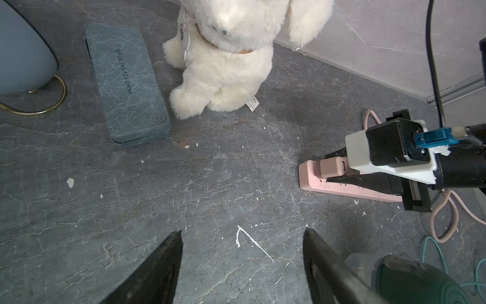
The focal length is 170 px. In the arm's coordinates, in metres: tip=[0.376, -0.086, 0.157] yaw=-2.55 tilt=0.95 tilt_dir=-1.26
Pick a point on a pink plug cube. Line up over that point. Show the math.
Pink plug cube: pixel (332, 167)
Spot straight below the gripper: (202, 234)
Offset right in the image ≈ 0.173 m
Offset up in the image ≈ 0.083 m
Image right, in the arm's axes = (cos(yaw), sin(yaw)) = (cos(-2.55), sin(-2.55)) = (-0.830, -0.558)
Image up, in the arm's axes = (-sin(yaw), cos(yaw)) = (0.558, -0.830)
Move = offset right × image right + offset up × image up = 0.173 × (-0.830, -0.558) + 0.083 × (0.558, -0.830) = (-0.097, -0.165) m
Target = tip + move = (0.376, -0.086) + (-0.097, -0.165) = (0.279, -0.251) m
Distance to move = √((-0.097)² + (-0.165)²) = 0.191 m
Already lined up (within 0.02 m)? 0.191 ≥ 0.02, so no
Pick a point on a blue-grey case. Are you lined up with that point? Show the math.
Blue-grey case: pixel (126, 83)
Spot straight below the gripper: (202, 234)
Offset right in the image ≈ -0.116 m
Offset up in the image ≈ 0.161 m
Image right, in the arm's axes = (cos(yaw), sin(yaw)) = (cos(-2.55), sin(-2.55)) = (-0.830, -0.558)
Image up, in the arm's axes = (-sin(yaw), cos(yaw)) = (0.558, -0.830)
Move = offset right × image right + offset up × image up = -0.116 × (-0.830, -0.558) + 0.161 × (0.558, -0.830) = (0.186, -0.069) m
Target = tip + move = (0.376, -0.086) + (0.186, -0.069) = (0.562, -0.155) m
Distance to move = √(0.186² + (-0.069)²) = 0.198 m
Lined up (within 0.02 m)? 0.198 ≥ 0.02, so no
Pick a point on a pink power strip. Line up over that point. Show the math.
Pink power strip: pixel (310, 182)
Spot straight below the gripper: (202, 234)
Offset right in the image ≈ 0.161 m
Offset up in the image ≈ 0.070 m
Image right, in the arm's axes = (cos(yaw), sin(yaw)) = (cos(-2.55), sin(-2.55)) = (-0.830, -0.558)
Image up, in the arm's axes = (-sin(yaw), cos(yaw)) = (0.558, -0.830)
Move = offset right × image right + offset up × image up = 0.161 × (-0.830, -0.558) + 0.070 × (0.558, -0.830) = (-0.095, -0.148) m
Target = tip + move = (0.376, -0.086) + (-0.095, -0.148) = (0.281, -0.234) m
Distance to move = √((-0.095)² + (-0.148)²) = 0.176 m
Already lined up (within 0.02 m)? 0.176 ≥ 0.02, so no
